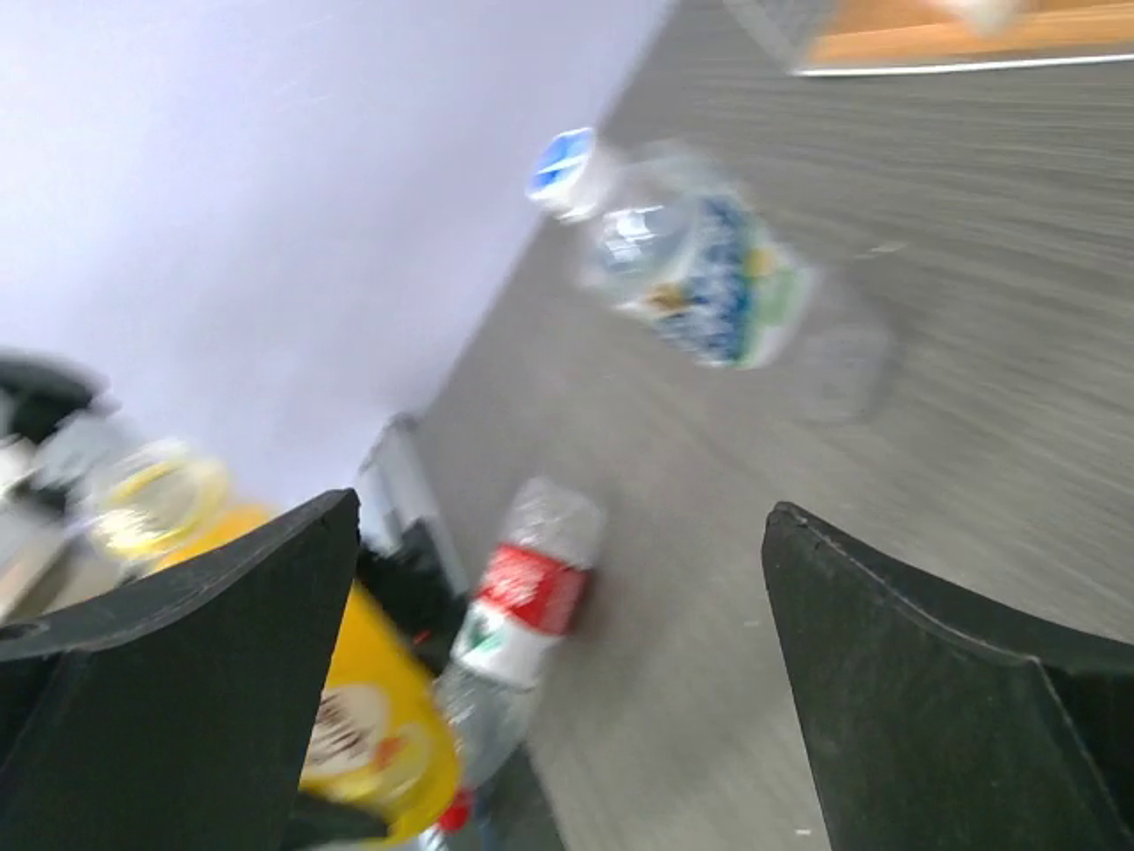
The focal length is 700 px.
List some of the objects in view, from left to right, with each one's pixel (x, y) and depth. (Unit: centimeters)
- clear plastic bottle: [527, 598], 42.9 cm
- clear plastic bottle: [672, 243], 26.6 cm

